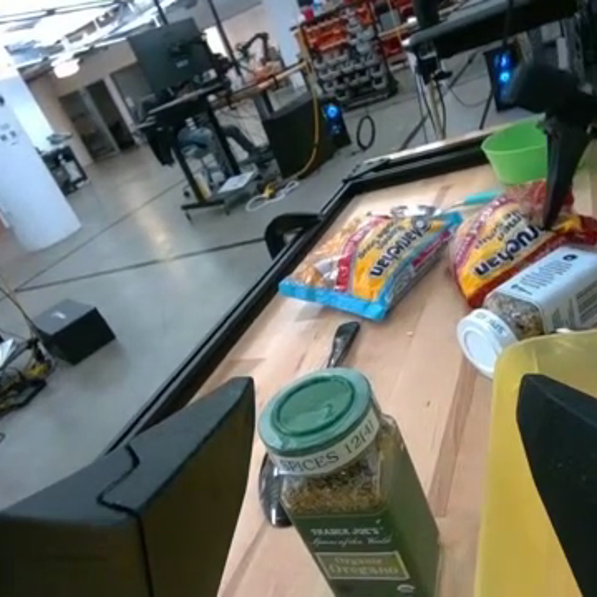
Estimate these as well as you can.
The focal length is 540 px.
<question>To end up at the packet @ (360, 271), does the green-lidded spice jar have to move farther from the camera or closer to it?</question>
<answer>Farther.</answer>
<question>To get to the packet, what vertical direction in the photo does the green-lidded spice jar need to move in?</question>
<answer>Up.</answer>
